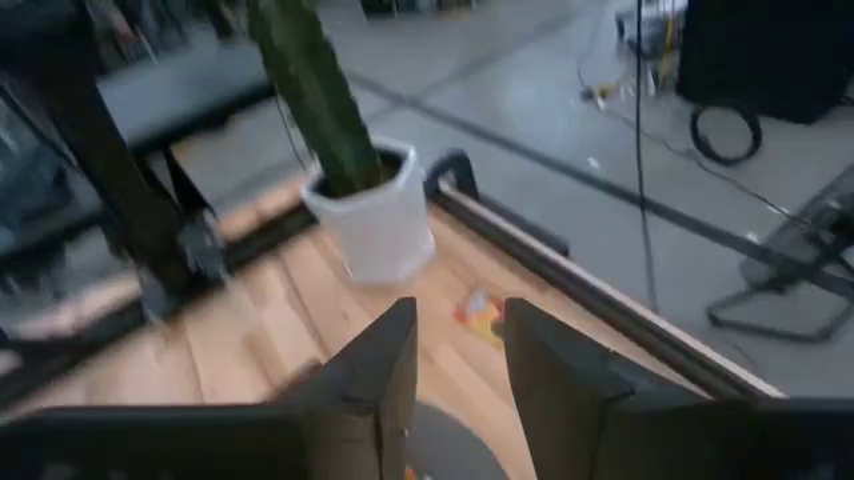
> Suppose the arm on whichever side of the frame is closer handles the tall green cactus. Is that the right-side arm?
no
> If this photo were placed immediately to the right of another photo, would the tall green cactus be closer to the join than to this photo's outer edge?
yes
